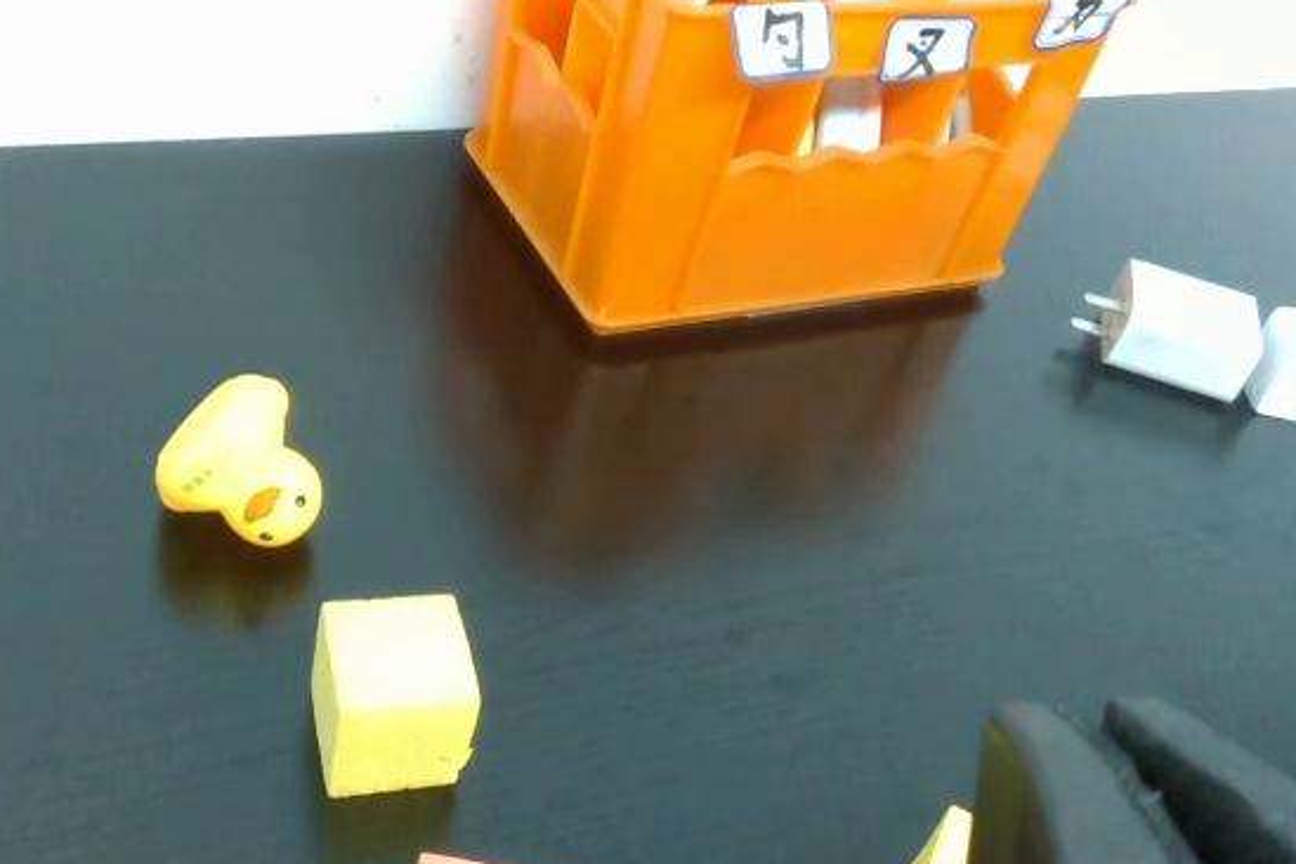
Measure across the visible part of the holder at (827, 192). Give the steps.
True span ~ 22.2 cm
Edges: (489, 76), (1039, 177)
Span in the image = sqrt((1039 - 489)**2 + (177 - 76)**2) = 559 px
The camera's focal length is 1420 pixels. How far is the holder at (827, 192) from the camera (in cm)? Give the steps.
Depth = focal length * true span / span in the image = 1420 * 22.2 / 559 = 56.4 cm
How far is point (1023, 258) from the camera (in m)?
0.645
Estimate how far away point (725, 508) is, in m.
0.480
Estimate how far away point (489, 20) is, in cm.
60.4
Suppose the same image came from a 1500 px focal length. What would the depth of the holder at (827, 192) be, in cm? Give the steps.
Depth = focal length * true span / span in the image = 1500 * 22.2 / 559 = 59.6 cm
